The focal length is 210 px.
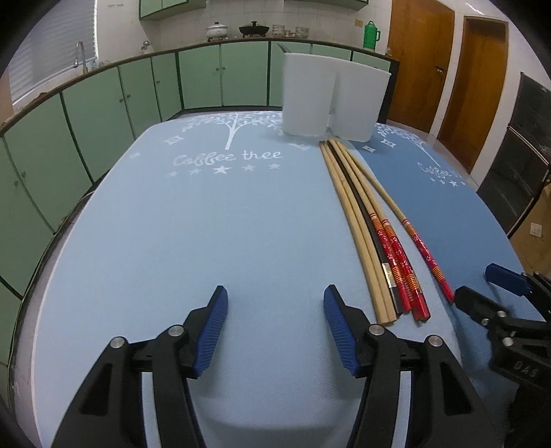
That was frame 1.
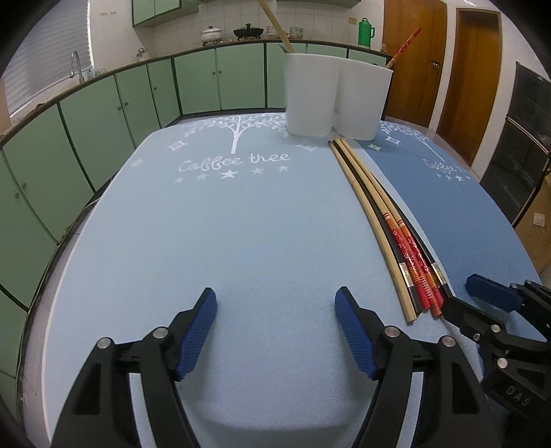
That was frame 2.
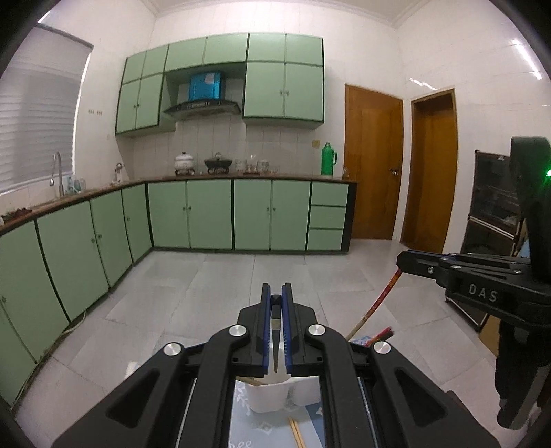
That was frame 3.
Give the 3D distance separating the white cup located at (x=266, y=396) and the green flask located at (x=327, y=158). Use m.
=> About 1.99 metres
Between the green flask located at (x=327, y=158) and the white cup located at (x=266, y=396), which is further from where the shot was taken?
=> The green flask
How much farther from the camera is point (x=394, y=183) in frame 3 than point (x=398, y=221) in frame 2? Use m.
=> 2.33 metres
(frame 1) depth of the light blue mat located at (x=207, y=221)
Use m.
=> About 0.17 metres
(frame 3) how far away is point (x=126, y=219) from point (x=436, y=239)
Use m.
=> About 3.25 metres
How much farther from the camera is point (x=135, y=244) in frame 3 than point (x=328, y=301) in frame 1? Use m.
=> 1.60 metres
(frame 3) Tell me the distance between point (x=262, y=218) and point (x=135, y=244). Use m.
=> About 1.28 metres
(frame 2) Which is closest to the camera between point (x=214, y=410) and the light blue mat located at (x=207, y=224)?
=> Point (x=214, y=410)
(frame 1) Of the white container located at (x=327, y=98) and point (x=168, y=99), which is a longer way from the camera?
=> Point (x=168, y=99)
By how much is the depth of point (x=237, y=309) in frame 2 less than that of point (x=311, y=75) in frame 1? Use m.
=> 0.09 metres
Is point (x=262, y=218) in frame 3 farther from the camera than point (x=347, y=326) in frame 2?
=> Yes
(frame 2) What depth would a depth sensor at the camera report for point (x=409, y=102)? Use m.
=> About 1.88 metres
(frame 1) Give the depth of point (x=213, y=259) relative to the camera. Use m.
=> About 0.14 metres
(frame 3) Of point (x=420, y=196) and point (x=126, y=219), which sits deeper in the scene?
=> Point (x=420, y=196)
